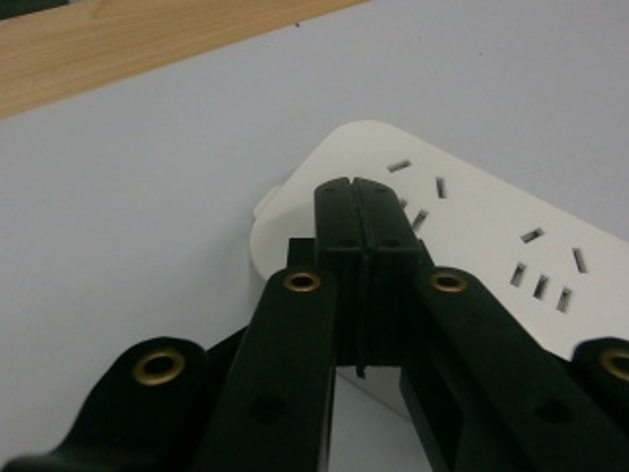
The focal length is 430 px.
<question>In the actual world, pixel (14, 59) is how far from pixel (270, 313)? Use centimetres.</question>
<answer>21.5</answer>
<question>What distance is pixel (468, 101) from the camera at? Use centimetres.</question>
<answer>19.1</answer>
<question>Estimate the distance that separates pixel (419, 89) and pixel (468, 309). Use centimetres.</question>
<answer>14.9</answer>
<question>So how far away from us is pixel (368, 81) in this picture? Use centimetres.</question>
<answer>19.3</answer>
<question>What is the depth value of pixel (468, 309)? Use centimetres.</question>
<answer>6.9</answer>
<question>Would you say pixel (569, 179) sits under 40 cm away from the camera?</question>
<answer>yep</answer>
